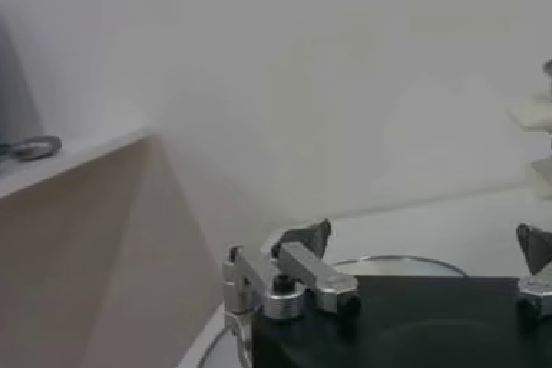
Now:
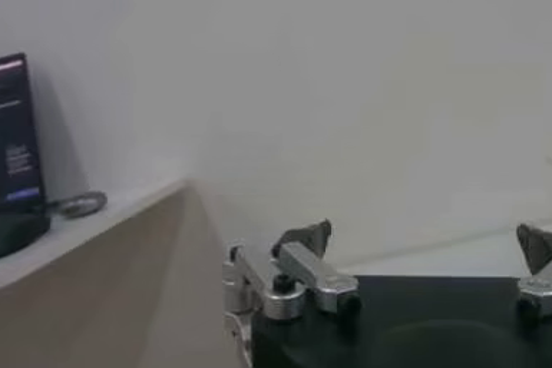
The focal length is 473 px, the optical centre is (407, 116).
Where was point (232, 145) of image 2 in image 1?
[197, 96]
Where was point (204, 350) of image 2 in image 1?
[163, 302]
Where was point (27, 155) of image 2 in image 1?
out of view
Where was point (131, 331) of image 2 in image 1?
[88, 282]
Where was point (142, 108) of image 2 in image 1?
[103, 53]
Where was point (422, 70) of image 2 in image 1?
[393, 29]
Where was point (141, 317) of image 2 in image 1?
[98, 268]
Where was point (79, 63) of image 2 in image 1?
[36, 3]
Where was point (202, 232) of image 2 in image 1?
[164, 184]
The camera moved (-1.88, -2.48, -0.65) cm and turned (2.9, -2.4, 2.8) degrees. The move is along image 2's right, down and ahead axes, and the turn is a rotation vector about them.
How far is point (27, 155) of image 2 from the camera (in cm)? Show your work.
Same point in image 1: out of view, so can't triangulate
Depth by eye ≈ 79.2 cm
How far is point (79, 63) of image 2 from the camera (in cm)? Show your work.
Same point in image 1: (36, 3)
Lens distortion: too large to triangulate
Depth by eye ≈ 80.4 cm
